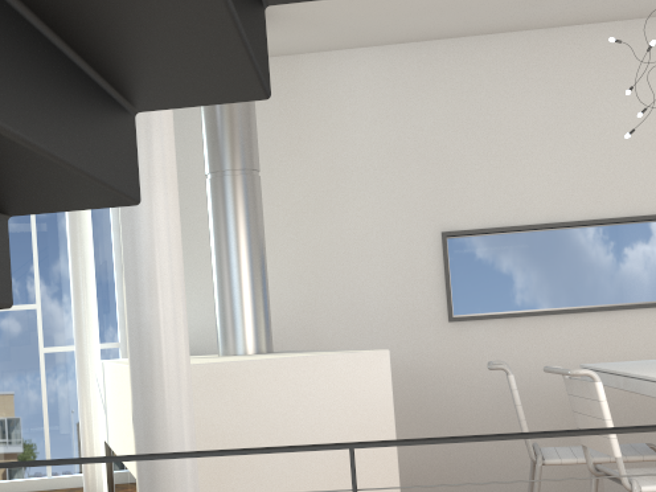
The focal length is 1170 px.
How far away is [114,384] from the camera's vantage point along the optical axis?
4711 millimetres

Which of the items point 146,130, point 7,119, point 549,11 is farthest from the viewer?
point 549,11

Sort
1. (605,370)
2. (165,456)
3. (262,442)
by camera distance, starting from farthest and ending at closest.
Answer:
(605,370) → (262,442) → (165,456)

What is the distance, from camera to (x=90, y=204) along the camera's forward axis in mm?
1996

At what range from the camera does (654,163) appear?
5384 mm

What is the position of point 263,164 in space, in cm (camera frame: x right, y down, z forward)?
(-30, -38, 544)

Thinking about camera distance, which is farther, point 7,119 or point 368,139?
point 368,139

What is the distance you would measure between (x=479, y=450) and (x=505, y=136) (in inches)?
55.6

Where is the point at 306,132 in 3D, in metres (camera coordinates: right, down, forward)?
(-0.10, -0.52, 5.45)

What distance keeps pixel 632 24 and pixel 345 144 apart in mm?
1368

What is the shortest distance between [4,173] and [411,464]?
3.99 metres

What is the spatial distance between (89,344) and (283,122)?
2.05 metres

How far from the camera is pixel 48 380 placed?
7633mm

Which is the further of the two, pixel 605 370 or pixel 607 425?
pixel 605 370

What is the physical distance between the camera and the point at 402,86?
17.9ft

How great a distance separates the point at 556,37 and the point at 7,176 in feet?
13.7

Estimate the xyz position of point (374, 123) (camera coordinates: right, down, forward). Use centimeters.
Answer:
(21, -56, 544)

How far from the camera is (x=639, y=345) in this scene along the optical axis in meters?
5.33

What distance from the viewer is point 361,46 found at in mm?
5449

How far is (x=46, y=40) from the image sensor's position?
4.92ft

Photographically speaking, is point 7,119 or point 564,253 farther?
point 564,253

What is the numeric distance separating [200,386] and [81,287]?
343 cm

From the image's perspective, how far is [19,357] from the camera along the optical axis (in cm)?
760
